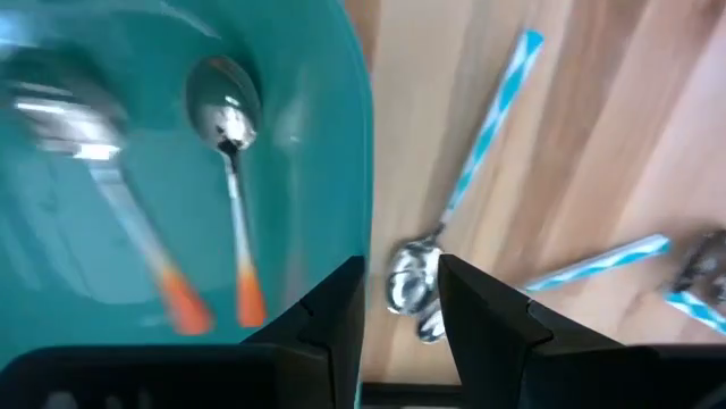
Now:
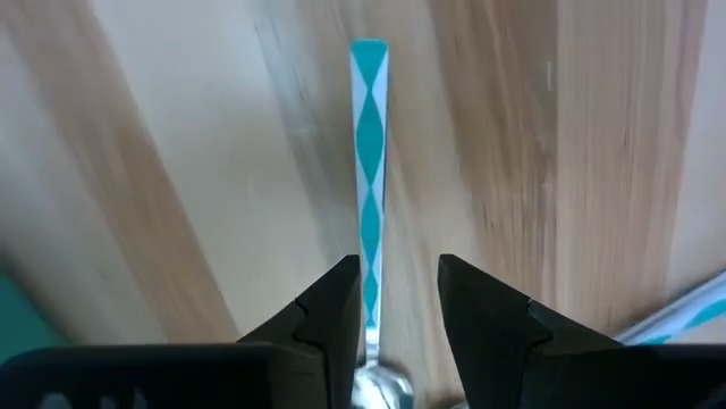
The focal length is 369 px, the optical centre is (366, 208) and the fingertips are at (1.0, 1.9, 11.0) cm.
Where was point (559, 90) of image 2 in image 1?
[607, 101]
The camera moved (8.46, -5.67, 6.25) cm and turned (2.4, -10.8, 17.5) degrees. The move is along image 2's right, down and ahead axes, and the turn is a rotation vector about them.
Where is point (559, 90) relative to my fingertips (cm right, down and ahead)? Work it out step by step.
Same point in image 1: (607, 101)
Lens distortion: small
Without the rotation = (607, 101) rotated by (-2.4, 10.8, -17.5) degrees = (665, 16)
Parallax in x = 665 - 559 = 106 px
Pixels from centre = 665 - 366 = 299 px
Depth = (focal length * move right - pixels from centre * move ahead) / parallax = (369 * 8.46 - 299 * 6.25) / 106 = (3121.74 - 1868.75) / 106 = 1252.99 / 106 = 11.8 cm
Right of the camera = (x - centre x) * depth / focal length = (559 - 366) * 11.8 / 369 = 6.2 cm
Down from the camera = (y - centre y) * depth / focal length = (90 - 208) * 11.8 / 369 = -3.8 cm
Offset = (right, down, depth) - fingertips = (6.2, -3.8, 11.8) - (1.0, 1.9, 11.0) = (5.2, -5.7, 0.8) cm
Between the fingers? no
